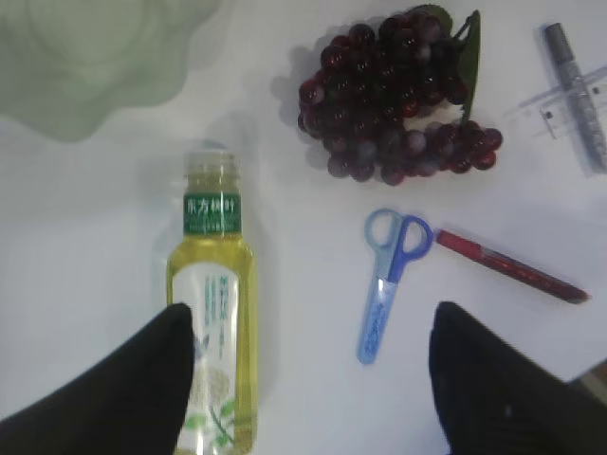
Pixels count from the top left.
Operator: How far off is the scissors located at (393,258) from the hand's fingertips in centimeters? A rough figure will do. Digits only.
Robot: 26
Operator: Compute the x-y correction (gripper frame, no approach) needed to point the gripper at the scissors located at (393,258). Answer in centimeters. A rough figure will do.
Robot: right 7, down 10
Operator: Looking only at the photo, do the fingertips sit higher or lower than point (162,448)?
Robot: higher
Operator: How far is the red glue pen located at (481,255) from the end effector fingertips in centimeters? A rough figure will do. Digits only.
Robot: 29
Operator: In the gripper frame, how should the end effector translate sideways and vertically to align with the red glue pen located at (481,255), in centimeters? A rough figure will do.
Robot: right 14, down 9
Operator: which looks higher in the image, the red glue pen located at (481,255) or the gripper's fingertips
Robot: the red glue pen located at (481,255)
